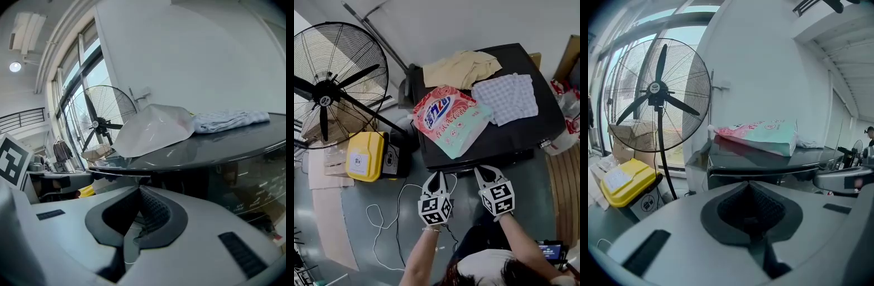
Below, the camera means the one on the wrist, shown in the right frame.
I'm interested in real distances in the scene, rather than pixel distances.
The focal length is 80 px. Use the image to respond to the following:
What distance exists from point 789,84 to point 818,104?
2.450 feet

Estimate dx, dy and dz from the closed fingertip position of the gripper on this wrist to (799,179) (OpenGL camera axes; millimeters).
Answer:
(96, -19, -10)

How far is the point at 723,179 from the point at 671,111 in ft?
2.137

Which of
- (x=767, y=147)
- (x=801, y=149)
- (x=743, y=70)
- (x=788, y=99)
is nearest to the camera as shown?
(x=767, y=147)

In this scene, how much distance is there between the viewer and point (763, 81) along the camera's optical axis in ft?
2.347

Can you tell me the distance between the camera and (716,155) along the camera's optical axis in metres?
0.146

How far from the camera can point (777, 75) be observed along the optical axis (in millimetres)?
704

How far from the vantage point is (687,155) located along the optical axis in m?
0.812

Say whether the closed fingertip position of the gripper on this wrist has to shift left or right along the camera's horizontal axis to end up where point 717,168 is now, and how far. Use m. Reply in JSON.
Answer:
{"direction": "left", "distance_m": 0.046}

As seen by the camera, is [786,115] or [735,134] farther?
[786,115]

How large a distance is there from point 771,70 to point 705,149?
106.5cm

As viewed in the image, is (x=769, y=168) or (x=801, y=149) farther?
(x=801, y=149)

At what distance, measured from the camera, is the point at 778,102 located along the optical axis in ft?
2.606

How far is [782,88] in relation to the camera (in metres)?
0.753

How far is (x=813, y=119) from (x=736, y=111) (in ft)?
4.099

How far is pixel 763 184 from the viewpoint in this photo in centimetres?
9.0

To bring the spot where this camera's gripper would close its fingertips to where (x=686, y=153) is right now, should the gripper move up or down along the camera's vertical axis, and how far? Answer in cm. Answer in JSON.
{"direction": "down", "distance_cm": 5.5}

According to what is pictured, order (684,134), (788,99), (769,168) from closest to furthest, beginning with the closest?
(769,168), (684,134), (788,99)

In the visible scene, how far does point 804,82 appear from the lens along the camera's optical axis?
2.440 ft

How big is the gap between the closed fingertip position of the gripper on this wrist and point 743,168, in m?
0.020

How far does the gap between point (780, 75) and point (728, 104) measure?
71.1cm

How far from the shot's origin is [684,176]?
1158mm

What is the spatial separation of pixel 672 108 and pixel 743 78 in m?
0.666

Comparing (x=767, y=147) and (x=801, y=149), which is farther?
(x=801, y=149)

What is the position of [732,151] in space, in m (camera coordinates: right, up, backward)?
(0.001, -0.016, -0.162)

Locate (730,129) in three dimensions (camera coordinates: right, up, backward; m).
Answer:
(-0.001, 0.038, -0.233)

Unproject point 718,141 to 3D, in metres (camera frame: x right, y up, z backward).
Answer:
(-0.033, 0.002, -0.221)
